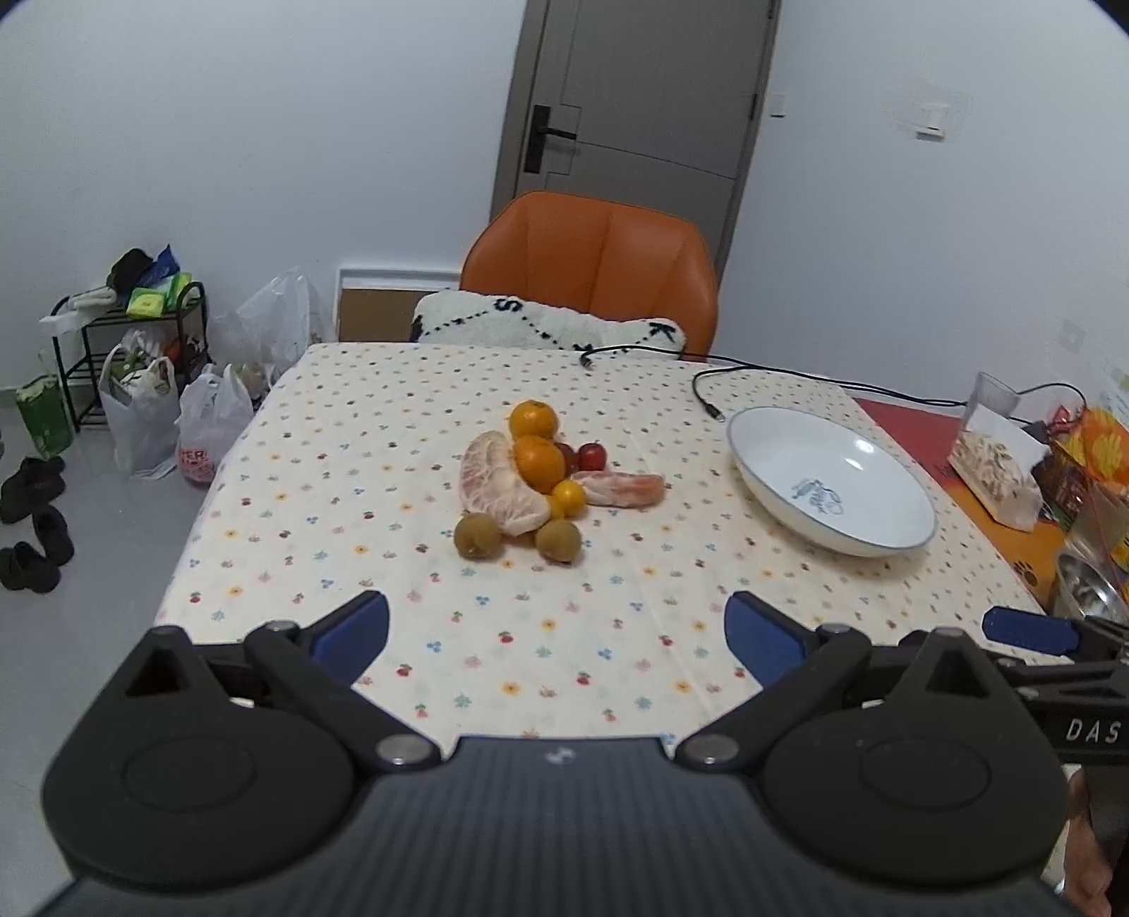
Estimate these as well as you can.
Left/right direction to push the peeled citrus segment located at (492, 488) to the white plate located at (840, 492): right.
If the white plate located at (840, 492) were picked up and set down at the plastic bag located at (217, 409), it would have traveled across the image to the left.
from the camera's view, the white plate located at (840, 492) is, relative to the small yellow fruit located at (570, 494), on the right.
